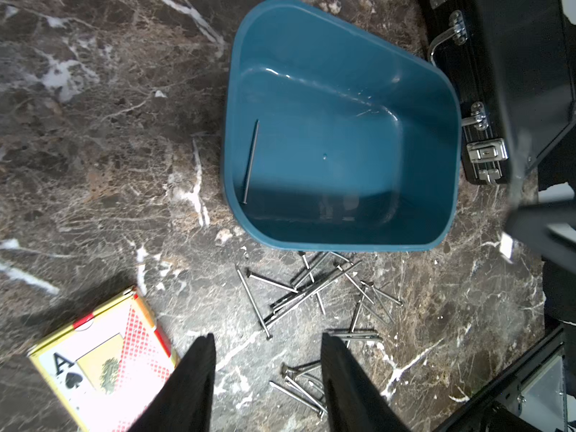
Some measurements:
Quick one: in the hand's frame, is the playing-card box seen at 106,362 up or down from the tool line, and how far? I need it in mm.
78 down
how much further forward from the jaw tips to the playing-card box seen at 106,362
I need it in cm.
4.4
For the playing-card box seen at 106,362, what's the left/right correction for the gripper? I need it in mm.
114 left
